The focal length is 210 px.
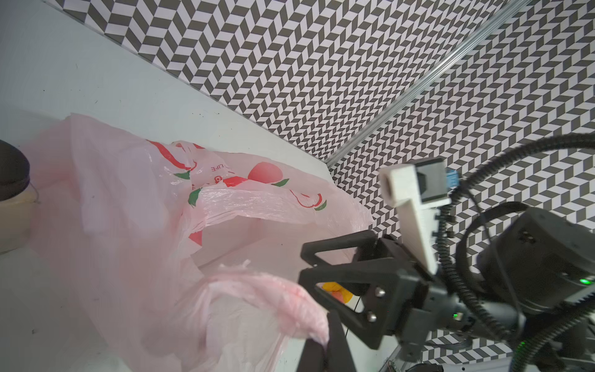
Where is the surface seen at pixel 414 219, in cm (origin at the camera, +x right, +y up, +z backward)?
(8.2, -1.3, -17.6)

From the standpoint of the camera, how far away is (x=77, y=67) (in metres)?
0.316

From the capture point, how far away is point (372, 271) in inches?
6.40

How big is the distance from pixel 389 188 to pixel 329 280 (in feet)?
0.284

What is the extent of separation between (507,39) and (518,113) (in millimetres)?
235

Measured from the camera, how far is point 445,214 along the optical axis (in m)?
0.187

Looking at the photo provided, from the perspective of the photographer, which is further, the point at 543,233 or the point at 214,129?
the point at 214,129

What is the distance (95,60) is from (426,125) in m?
0.885

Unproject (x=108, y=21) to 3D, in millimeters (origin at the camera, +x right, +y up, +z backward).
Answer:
(-384, 309, -383)

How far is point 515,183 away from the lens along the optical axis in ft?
2.013

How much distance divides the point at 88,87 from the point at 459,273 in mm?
532

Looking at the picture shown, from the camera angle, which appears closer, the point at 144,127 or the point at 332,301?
the point at 332,301

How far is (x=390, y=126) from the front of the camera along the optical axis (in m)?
0.853

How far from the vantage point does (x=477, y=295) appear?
0.182 m

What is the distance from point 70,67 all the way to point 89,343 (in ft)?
1.186

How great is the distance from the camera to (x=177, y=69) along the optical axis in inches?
18.84

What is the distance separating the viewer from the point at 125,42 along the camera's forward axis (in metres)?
0.410

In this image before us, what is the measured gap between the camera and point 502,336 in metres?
0.185

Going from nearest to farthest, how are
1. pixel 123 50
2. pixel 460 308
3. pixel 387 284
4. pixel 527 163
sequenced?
1. pixel 387 284
2. pixel 460 308
3. pixel 123 50
4. pixel 527 163

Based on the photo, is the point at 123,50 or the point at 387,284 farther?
the point at 123,50

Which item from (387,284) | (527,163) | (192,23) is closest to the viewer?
(387,284)

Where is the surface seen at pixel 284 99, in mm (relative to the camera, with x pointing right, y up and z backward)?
(-101, 301, -645)

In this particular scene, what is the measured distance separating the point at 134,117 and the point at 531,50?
1027mm
